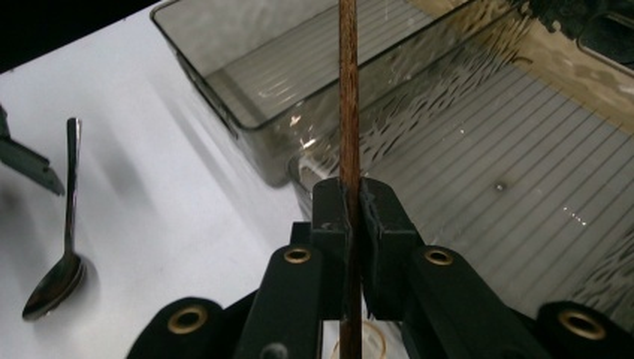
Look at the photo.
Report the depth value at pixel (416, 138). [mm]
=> It's 265 millimeters away.
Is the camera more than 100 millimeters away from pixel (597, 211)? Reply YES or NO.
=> YES.
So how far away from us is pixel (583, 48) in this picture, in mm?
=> 256 millimeters.
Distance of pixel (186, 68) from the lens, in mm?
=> 238 millimeters or so.
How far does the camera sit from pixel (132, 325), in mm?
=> Depth: 213 millimeters.
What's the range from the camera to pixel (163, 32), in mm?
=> Depth: 236 millimeters.
